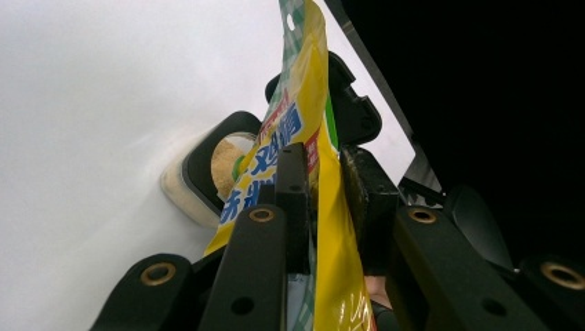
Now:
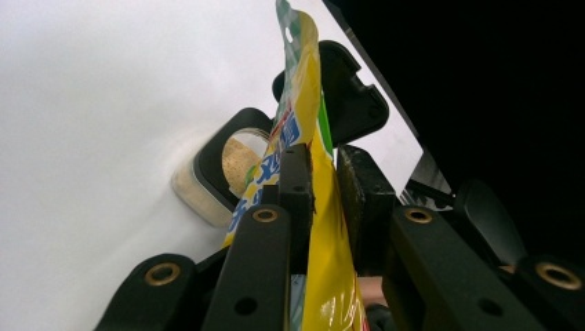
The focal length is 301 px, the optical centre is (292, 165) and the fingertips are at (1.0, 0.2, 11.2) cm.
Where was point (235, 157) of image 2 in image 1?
[224, 160]
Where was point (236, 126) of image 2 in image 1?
[227, 130]
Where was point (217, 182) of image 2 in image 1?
[205, 188]
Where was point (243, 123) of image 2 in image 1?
[234, 127]
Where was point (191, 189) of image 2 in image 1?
[179, 190]
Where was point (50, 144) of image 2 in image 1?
[34, 140]
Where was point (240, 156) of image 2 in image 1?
[230, 159]
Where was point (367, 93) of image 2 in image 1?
[361, 104]
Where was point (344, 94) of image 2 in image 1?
[337, 103]
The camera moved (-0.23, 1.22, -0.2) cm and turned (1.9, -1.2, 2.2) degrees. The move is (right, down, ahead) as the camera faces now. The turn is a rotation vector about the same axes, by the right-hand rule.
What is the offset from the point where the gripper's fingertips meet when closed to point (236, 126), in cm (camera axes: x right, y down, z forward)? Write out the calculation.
Match in image 1: (227, 130)
Lens distortion: small
Without the rotation = (227, 130) rotated by (-1.9, 1.2, -2.2) degrees = (233, 143)
Parallax in y = 143 - 126 = 17 px
Pixels from centre = 143 - 165 = -22 px
Depth = (focal length * move down - pixels from centre * move ahead) / parallax = (301 * 1.22 - (-22) * (-0.2)) / 17 = (367.22 - 4.4) / 17 = 362.82 / 17 = 21.3 cm
Right of the camera = (x - centre x) * depth / focal length = (236 - 292) * 21.3 / 301 = -4.0 cm
Down from the camera = (y - centre y) * depth / focal length = (126 - 165) * 21.3 / 301 = -2.8 cm
From the fingertips = (right, down, depth) - fingertips = (-4.0, -2.8, 21.3) - (1.0, 0.2, 11.2) = (-5.0, -3.0, 10.1) cm
Between the fingers? no
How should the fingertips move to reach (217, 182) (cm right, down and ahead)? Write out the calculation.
Match in image 1: (205, 188)
Lens distortion: small
Without the rotation = (205, 188) rotated by (-1.9, 1.2, -2.2) degrees = (213, 201)
Parallax in y = 201 - 182 = 19 px
Pixels from centre = 201 - 165 = 36 px
Depth = (focal length * move down - pixels from centre * move ahead) / parallax = (301 * 1.22 - 36 * (-0.2)) / 19 = (367.22 - (-7.2)) / 19 = 374.42 / 19 = 19.7 cm
Right of the camera = (x - centre x) * depth / focal length = (217 - 292) * 19.7 / 301 = -4.9 cm
Down from the camera = (y - centre y) * depth / focal length = (182 - 165) * 19.7 / 301 = 1.1 cm
From the fingertips = (right, down, depth) - fingertips = (-4.9, 1.1, 19.7) - (1.0, 0.2, 11.2) = (-5.9, 0.9, 8.5) cm
Between the fingers? no
